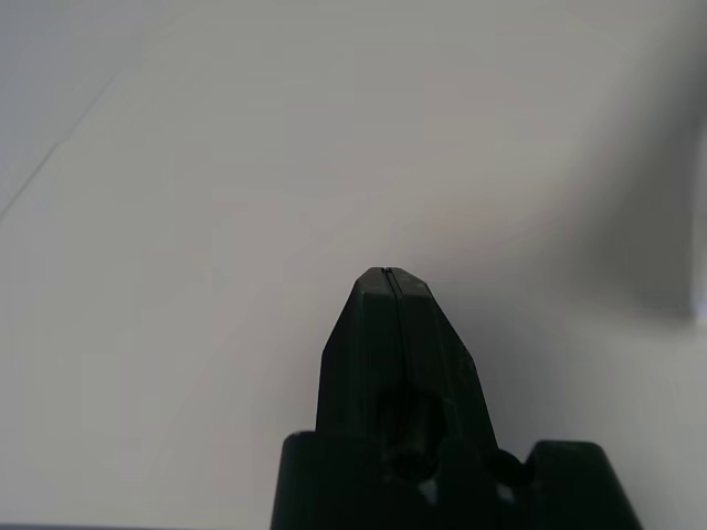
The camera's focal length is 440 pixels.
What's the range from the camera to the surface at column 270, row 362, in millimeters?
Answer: I'd say 176 millimeters.
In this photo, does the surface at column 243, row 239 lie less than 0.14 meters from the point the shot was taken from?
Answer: No
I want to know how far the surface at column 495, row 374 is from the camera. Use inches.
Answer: Roughly 5.5 inches from the viewpoint.
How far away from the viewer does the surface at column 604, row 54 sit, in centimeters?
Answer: Somewhere near 15.4 centimeters.
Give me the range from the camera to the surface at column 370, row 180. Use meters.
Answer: The surface at column 370, row 180 sits about 0.183 meters away.
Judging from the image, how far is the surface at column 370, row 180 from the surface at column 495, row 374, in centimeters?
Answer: Around 9.1 centimeters, point to point.
